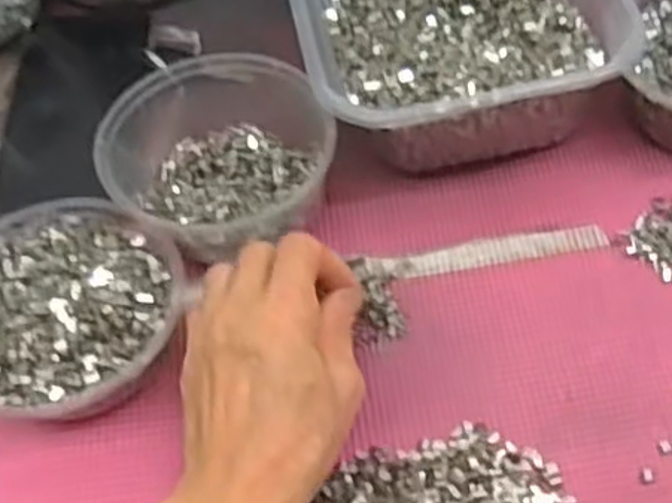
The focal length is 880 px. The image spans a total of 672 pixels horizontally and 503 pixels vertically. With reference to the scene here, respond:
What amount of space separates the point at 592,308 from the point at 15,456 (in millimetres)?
281

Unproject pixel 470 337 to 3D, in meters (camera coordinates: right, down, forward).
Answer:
(0.069, 0.043, 0.439)

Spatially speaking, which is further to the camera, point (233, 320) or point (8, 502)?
point (8, 502)

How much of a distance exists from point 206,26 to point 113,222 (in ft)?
0.629

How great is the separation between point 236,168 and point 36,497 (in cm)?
19.6

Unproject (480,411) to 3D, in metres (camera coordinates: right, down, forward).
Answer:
(0.070, 0.077, 0.414)

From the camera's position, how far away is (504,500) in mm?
381

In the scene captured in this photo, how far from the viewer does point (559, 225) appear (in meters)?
0.469

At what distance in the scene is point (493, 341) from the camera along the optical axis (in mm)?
434

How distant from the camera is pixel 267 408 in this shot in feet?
1.160

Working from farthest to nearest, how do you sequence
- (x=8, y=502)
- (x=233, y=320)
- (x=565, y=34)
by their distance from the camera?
(x=565, y=34) → (x=8, y=502) → (x=233, y=320)

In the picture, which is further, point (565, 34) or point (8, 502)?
point (565, 34)

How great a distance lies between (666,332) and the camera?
42.1cm

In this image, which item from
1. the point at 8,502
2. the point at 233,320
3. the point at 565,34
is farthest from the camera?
the point at 565,34

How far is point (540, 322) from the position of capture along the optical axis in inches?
17.16

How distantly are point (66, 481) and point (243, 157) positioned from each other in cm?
19.4

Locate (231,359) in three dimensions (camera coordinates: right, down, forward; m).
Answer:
(-0.039, 0.044, 0.366)

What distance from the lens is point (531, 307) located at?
0.441m

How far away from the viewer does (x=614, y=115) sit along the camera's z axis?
19.63 inches

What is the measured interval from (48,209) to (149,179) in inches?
2.16

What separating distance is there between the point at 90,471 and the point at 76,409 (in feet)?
0.100

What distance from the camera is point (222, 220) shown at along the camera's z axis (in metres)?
0.460

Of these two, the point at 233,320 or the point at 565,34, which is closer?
the point at 233,320
